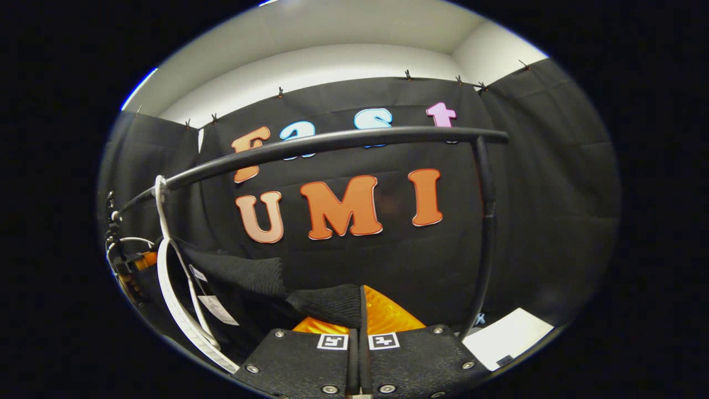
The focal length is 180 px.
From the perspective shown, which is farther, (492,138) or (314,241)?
(314,241)

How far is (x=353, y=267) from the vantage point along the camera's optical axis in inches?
33.96

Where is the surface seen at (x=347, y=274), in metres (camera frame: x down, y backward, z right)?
(0.424, -0.867, -0.047)

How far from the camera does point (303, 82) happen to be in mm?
927

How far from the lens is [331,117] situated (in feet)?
2.88

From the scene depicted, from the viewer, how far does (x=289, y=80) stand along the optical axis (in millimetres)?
930

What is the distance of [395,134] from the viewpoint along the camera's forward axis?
14.3 cm

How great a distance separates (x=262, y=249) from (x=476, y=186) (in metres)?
1.28

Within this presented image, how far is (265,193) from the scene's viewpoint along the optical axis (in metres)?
0.87

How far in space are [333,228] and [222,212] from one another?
68.9 cm

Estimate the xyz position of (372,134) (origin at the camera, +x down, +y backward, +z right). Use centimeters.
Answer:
(-6.8, -14.1, 1.4)

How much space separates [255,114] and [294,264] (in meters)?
1.10

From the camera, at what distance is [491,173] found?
15.7 cm

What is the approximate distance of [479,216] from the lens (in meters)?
0.83

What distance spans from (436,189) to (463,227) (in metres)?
0.29

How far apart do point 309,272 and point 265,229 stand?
0.36 meters

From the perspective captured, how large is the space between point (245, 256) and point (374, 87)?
1.43 m

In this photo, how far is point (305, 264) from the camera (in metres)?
0.87

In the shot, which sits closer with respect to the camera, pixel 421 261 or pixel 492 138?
pixel 492 138

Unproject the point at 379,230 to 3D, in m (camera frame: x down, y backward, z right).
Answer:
(0.147, -0.850, 0.116)
